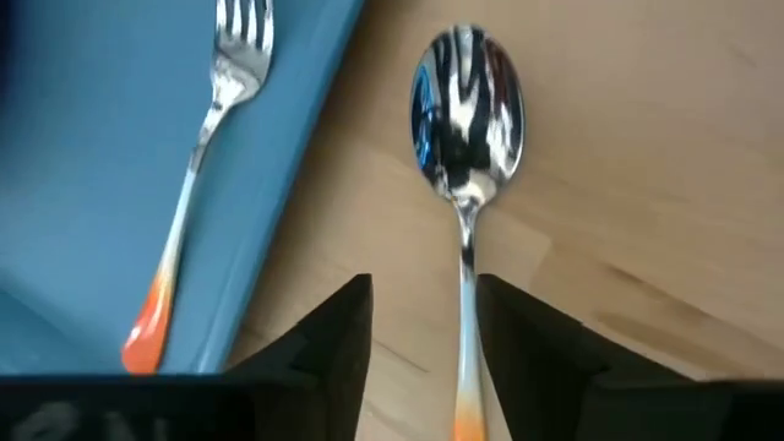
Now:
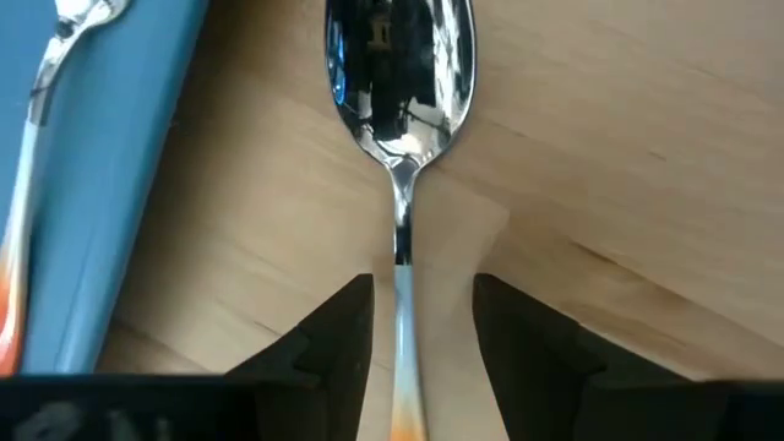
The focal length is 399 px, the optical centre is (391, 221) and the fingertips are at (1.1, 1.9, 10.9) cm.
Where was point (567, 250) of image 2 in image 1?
[603, 272]
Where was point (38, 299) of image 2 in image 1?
[182, 304]
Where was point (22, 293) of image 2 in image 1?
[170, 297]
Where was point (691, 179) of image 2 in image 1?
[703, 214]
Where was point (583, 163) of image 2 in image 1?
[613, 202]
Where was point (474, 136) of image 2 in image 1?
[526, 182]
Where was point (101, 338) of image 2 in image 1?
[232, 337]
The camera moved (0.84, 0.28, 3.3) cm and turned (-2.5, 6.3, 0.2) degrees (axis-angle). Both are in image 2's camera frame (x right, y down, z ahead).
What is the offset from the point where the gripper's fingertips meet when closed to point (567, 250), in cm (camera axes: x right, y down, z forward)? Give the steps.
In image 1: (603, 272)
Lens distortion: small, but the point shifts too little to triangulate reliably
Estimated depth ≈ 10.2 cm
Right of the camera = (x - centre x) · depth / focal length = (567 - 391) · 10.2 / 399 = 4.5 cm
Down from the camera = (y - centre y) · depth / focal length = (250 - 221) · 10.2 / 399 = 0.7 cm
From the fingertips = (right, down, depth) - fingertips = (4.5, 0.7, 10.2) - (1.1, 1.9, 10.9) = (3.4, -1.2, -0.7) cm
Between the fingers? maybe
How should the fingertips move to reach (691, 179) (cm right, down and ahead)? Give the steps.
In image 1: (703, 214)
Lens distortion: small
With the camera's turn undone = (703, 214) rotated by (2.5, -6.3, -0.2) degrees = (638, 197)
Disparity in x = 638 - 691 = -53 px
Pixels from centre = 638 - 391 = 247 px
Depth = (focal length · move right - pixels from centre · move ahead) / disparity = (399 · 0.84 - 247 · 3.3) / (-53) = (335.16 - 815.1) / (-53) = -479.94 / (-53) = 9.1 cm
Right of the camera = (x - centre x) · depth / focal length = (691 - 391) · 9.1 / 399 = 6.8 cm
Down from the camera = (y - centre y) · depth / focal length = (179 - 221) · 9.1 / 399 = -1.0 cm
From the fingertips = (right, down, depth) - fingertips = (6.8, -1.0, 9.1) - (1.1, 1.9, 10.9) = (5.7, -2.9, -1.8) cm
Between the fingers? no
